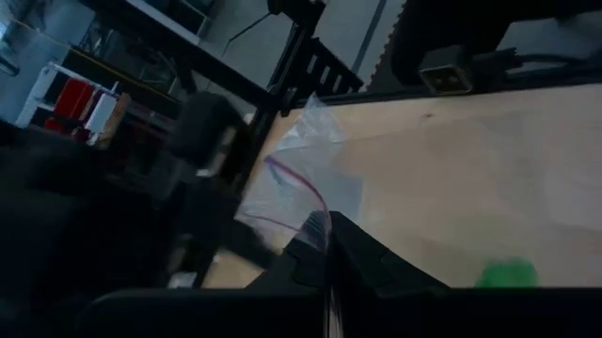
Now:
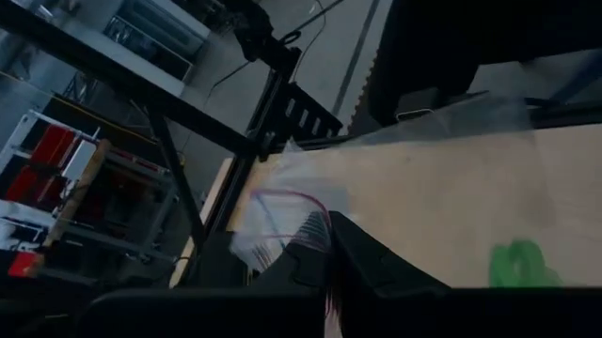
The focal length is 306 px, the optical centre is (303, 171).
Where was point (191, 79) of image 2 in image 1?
[206, 33]
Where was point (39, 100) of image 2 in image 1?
[57, 53]
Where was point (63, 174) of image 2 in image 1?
[86, 126]
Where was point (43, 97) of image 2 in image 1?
[61, 49]
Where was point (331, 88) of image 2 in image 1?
[353, 44]
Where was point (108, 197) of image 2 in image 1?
[128, 151]
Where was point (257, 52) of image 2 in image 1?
[277, 4]
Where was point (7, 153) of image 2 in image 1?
[31, 105]
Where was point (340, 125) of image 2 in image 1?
[361, 83]
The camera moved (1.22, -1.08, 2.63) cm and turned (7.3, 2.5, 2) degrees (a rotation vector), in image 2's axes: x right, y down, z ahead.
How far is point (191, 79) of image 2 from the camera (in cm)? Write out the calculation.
Match in image 1: (206, 33)
Lens distortion: small
Without the rotation = (206, 33) rotated by (-7.3, -2.5, -2) degrees = (192, 79)
Parallax in x = 192 - 191 = 1 px, too small to triangulate
Depth by eye ~ 526.7 cm
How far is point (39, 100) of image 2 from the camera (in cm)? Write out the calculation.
Match in image 1: (57, 53)
Lens distortion: small
Without the rotation = (57, 53) rotated by (-7.3, -2.5, -2) degrees = (41, 101)
Parallax in x = 41 - 39 = 2 px, too small to triangulate
Depth by eye ~ 365.6 cm
